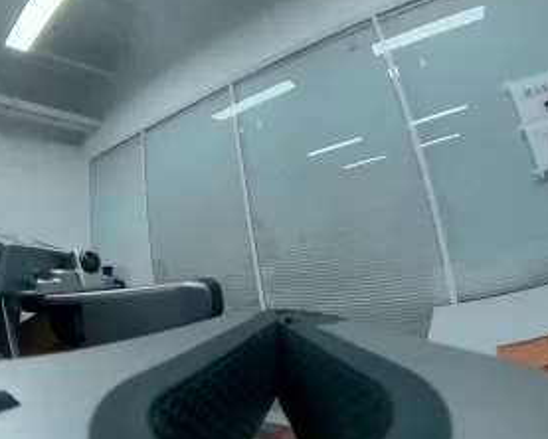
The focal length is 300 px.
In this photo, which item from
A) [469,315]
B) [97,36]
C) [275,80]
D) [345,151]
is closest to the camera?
[469,315]

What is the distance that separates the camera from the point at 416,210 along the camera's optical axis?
142.5 centimetres

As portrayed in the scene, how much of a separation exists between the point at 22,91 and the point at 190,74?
2.125 metres

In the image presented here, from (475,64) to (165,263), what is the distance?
2.532 m

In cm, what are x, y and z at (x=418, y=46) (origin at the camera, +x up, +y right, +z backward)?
(91.6, 80.1, -134.2)

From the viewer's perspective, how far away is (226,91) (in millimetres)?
2022

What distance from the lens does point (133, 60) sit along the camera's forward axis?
8.682ft

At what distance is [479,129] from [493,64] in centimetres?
35.8

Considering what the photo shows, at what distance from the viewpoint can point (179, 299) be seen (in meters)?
0.152

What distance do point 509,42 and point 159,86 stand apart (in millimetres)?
2654

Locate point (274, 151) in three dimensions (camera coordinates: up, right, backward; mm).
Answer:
(427, 0, -1831)

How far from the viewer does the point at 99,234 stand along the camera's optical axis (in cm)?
296.4

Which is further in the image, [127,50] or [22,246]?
[127,50]

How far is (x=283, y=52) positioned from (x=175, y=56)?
3.836 ft

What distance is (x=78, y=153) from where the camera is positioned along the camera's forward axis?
3.105m

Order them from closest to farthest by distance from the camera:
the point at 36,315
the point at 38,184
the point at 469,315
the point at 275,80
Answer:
the point at 36,315 < the point at 469,315 < the point at 275,80 < the point at 38,184

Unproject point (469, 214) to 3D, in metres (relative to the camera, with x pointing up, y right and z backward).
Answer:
(-0.007, 0.943, -1.298)

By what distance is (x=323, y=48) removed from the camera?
5.337ft

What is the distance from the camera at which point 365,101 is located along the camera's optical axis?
4.986 feet

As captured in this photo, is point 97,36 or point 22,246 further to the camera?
point 97,36

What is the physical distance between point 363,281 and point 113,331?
1.564 meters

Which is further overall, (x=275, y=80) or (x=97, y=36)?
(x=97, y=36)

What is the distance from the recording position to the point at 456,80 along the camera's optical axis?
1.267 m
